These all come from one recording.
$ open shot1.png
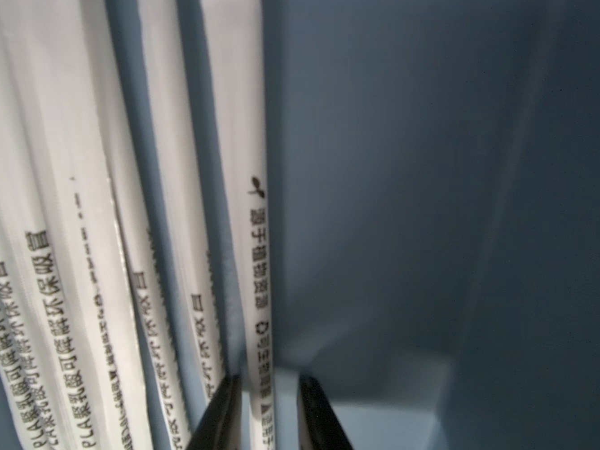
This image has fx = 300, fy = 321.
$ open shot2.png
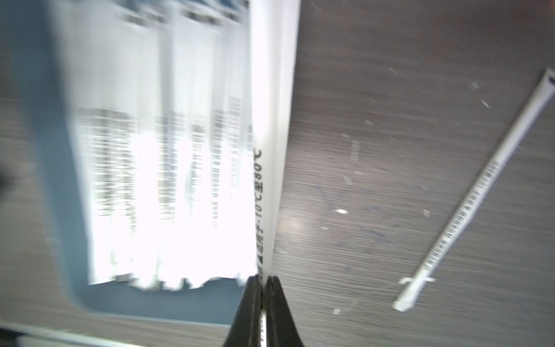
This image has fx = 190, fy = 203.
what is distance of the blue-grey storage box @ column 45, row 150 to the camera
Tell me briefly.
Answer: Estimated at 15.1 centimeters.
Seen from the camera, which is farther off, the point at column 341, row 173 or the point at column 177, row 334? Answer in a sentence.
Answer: The point at column 177, row 334 is the farther one.
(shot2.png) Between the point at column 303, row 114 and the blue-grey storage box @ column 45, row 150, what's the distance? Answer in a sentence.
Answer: My estimate is 20.7 centimeters.
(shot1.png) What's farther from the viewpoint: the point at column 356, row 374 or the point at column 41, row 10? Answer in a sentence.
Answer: The more distant is the point at column 356, row 374.
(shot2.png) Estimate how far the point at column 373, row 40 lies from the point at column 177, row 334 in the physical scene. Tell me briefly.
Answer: Close to 35.4 centimeters.
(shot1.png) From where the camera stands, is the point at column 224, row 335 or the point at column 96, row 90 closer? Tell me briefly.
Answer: Looks like the point at column 96, row 90.
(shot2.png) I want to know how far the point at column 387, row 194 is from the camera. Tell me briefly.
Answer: Maybe 18.0 centimeters.
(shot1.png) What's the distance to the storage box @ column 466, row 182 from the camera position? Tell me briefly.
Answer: Maybe 6.9 centimeters.
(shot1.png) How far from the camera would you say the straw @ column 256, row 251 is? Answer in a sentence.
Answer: It's 7.5 centimeters away.
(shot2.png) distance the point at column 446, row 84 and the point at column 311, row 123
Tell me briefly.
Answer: Somewhere around 10.9 centimeters.
